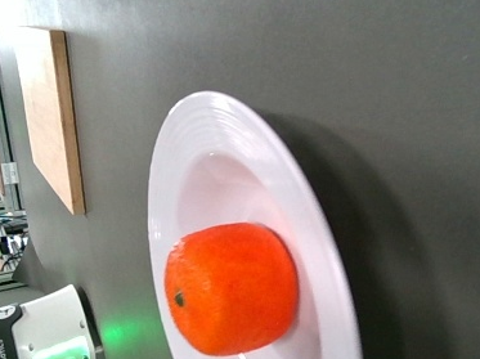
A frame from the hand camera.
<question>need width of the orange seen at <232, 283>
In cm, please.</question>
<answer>6.9</answer>
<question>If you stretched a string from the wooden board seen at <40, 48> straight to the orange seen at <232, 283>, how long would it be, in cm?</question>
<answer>58.7</answer>
